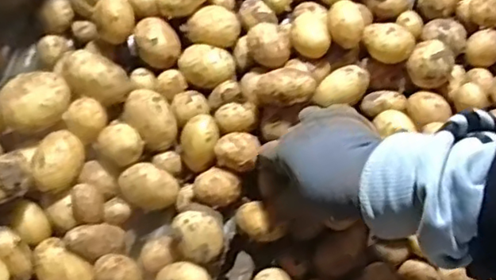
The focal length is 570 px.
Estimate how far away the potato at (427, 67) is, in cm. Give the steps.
Endpoints: (430, 39), (430, 90)
True size: about 5.2 cm
Apparent size = 90 - 39 = 51 px
Depth = focal length * true size / apparent size = 570 * 5.2 / 51 = 58.1 cm
